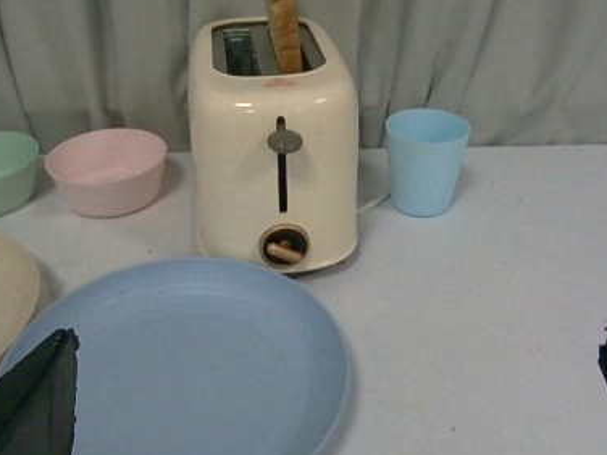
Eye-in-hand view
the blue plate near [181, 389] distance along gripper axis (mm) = 225
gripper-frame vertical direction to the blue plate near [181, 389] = down
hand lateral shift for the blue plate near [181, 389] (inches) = 2.4 to the left
